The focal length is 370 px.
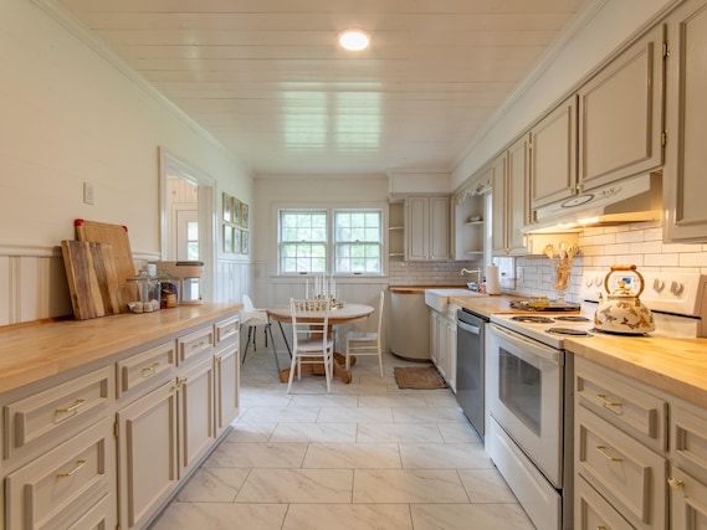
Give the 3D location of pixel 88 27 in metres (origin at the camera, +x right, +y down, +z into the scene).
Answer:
(-1.35, -1.21, 1.94)

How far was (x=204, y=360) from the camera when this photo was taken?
2.12m

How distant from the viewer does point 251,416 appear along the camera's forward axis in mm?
2930

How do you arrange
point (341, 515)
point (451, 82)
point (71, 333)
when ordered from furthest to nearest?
1. point (451, 82)
2. point (341, 515)
3. point (71, 333)

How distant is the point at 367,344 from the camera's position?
4883 mm

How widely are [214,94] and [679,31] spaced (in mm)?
2610

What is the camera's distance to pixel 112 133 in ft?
7.24

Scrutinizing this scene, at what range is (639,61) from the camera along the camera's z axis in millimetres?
1386

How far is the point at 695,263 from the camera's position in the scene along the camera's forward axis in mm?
1457

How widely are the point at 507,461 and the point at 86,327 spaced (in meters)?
2.15

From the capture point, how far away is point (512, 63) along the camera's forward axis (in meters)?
2.20

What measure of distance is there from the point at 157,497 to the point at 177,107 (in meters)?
2.62

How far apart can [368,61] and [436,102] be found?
760mm

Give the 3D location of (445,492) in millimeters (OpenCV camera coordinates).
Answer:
(488, 1200, 1925)

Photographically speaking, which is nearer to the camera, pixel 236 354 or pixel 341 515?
pixel 341 515

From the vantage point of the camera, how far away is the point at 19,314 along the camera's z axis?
1619 mm

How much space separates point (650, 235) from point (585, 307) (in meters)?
0.56

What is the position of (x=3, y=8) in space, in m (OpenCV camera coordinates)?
(-1.42, -1.05, 1.55)

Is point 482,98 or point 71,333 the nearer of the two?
point 71,333

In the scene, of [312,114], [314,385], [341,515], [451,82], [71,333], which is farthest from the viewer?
[314,385]

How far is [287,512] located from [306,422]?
3.27ft

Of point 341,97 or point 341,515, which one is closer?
point 341,515

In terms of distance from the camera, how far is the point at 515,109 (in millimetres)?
2667
